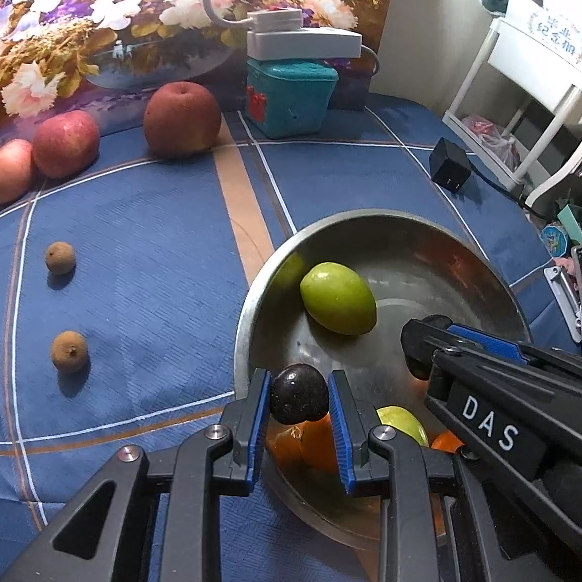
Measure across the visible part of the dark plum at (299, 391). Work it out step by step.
True size ≈ 2.5 cm
Edges: (299, 363), (299, 423)
Size in pixels = 423 - 363 = 60 px
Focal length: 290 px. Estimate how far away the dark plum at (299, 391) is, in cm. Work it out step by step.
Distance = focal length · true size / size in pixels = 290 · 2.5 / 60 = 12.1 cm
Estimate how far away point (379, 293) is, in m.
0.214
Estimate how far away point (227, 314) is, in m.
0.184
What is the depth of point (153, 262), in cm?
18.9
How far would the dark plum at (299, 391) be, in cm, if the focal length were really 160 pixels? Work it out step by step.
Distance = focal length · true size / size in pixels = 160 · 2.5 / 60 = 6.7 cm
